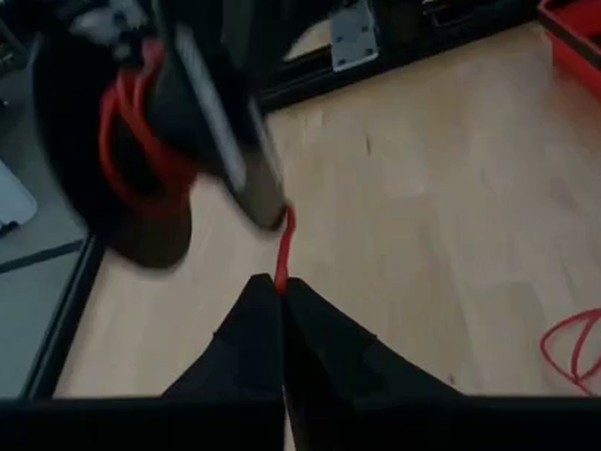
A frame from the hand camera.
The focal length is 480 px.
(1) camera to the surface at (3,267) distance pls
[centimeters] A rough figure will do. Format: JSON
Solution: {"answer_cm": 208}
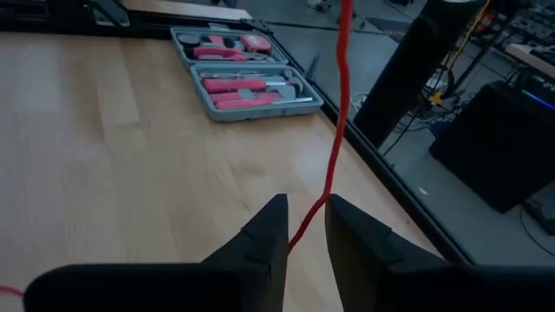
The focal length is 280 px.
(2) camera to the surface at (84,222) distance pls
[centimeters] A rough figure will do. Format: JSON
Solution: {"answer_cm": 26}
